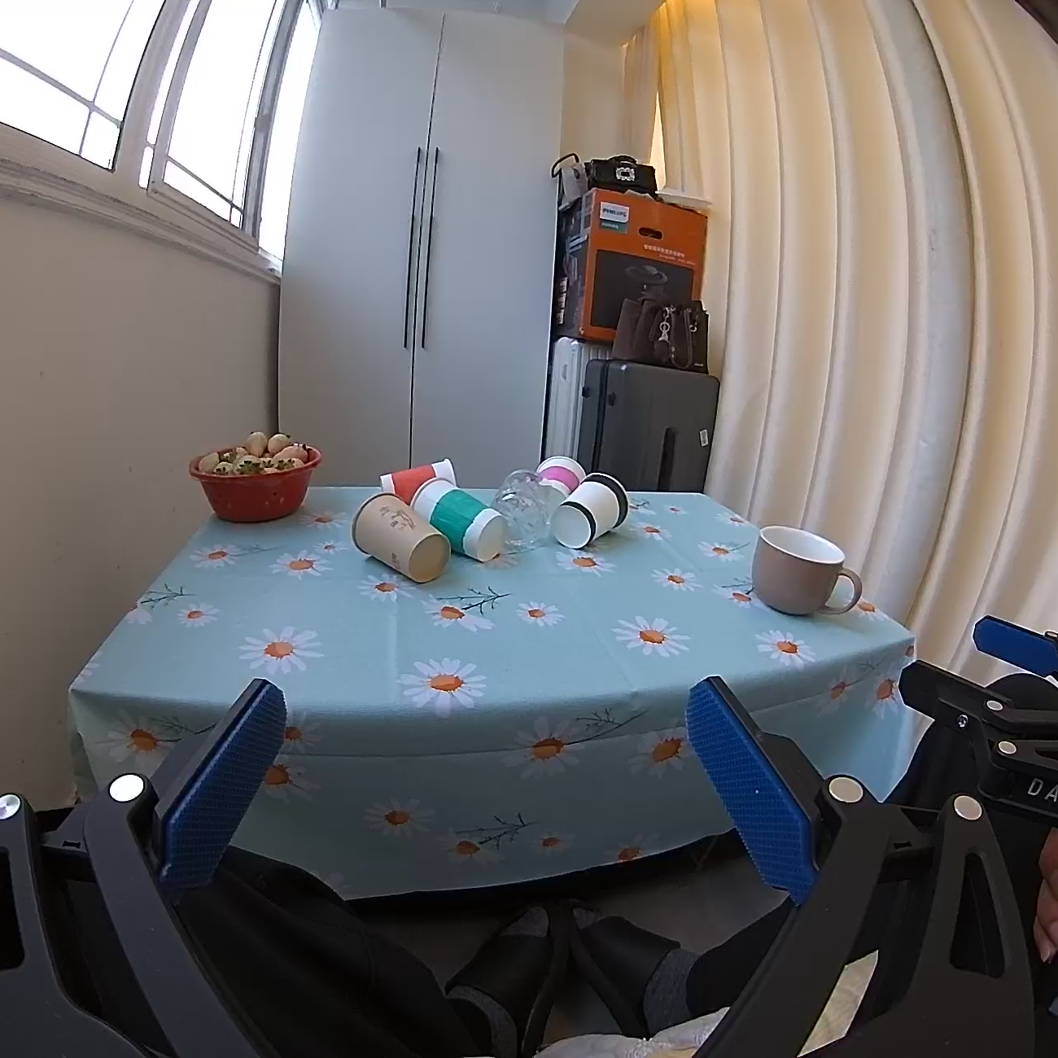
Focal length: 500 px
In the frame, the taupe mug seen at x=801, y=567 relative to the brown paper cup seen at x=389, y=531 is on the right.
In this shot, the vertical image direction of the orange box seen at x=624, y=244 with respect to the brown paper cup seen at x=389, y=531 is up.
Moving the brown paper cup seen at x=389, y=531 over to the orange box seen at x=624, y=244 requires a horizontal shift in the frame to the right.
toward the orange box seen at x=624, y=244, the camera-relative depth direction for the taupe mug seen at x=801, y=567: farther
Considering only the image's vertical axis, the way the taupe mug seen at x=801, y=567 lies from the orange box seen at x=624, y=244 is down.
